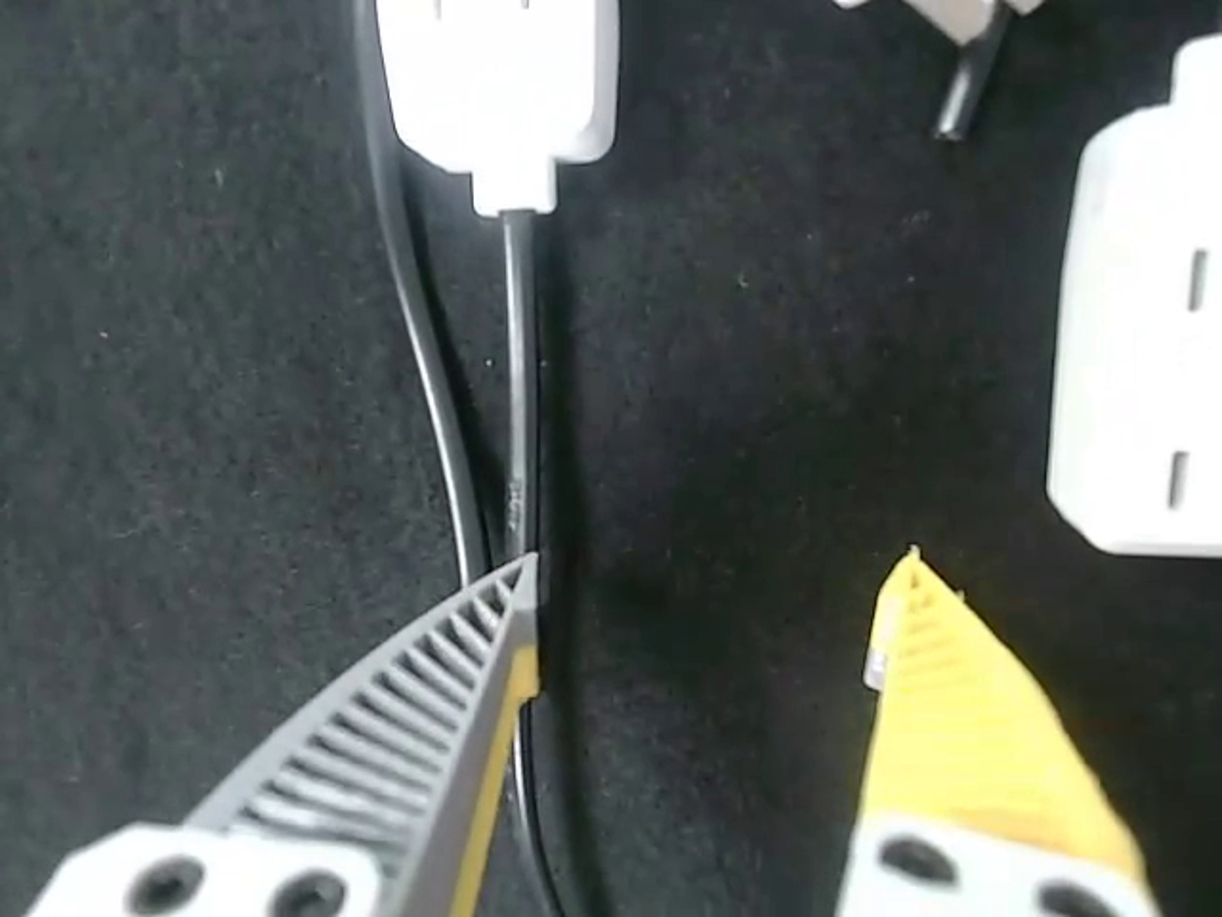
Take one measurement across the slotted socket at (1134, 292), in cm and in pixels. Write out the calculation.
True span ≈ 5.2 cm
Opposite edges: (1134, 111), (1134, 554)
Apparent span = 554 − 111 = 443 px
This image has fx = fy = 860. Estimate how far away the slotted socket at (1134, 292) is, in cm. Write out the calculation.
Distance from the camera = focal length × true span ÷ apparent span = 860 × 5.2 ÷ 443 = 10.1 cm
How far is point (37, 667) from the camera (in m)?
0.156
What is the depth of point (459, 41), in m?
0.110
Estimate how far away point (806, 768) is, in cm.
12.6
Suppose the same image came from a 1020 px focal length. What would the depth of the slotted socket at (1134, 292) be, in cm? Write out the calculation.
Distance from the camera = focal length × true span ÷ apparent span = 1020 × 5.2 ÷ 443 = 12.0 cm
